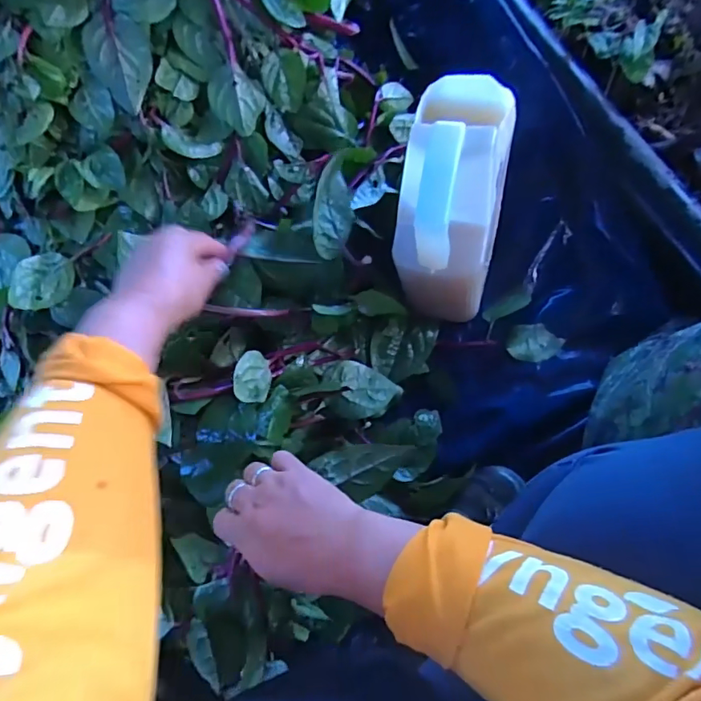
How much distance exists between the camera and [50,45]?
0.525 metres

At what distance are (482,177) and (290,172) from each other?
0.255 m

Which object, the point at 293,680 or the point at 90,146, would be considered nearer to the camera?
the point at 293,680

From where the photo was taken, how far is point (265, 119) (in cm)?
62.0

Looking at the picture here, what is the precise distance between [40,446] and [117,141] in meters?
0.417

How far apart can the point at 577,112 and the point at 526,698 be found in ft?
2.142

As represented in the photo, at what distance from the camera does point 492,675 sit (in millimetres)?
291

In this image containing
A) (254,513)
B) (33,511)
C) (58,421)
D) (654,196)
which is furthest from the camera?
(654,196)

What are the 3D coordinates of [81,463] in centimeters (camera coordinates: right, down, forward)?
(-15.3, 6.4, 28.8)

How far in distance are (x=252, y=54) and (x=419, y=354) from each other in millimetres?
404

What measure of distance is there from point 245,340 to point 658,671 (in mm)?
473

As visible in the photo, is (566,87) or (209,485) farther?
(566,87)

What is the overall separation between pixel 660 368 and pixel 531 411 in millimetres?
207

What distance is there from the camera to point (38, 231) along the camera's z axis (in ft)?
1.929

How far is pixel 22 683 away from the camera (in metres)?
0.200

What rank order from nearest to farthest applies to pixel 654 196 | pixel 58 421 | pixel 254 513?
pixel 58 421 < pixel 254 513 < pixel 654 196

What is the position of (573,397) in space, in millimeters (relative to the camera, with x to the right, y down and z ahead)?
(280, 59, 637)

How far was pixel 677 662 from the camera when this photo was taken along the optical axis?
0.802 ft

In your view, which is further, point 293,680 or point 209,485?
point 209,485

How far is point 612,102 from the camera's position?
0.681 meters

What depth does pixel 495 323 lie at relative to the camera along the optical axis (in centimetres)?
66.3

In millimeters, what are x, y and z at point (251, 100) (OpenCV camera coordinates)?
(-111, -281, 568)

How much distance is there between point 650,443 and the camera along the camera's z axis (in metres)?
0.351
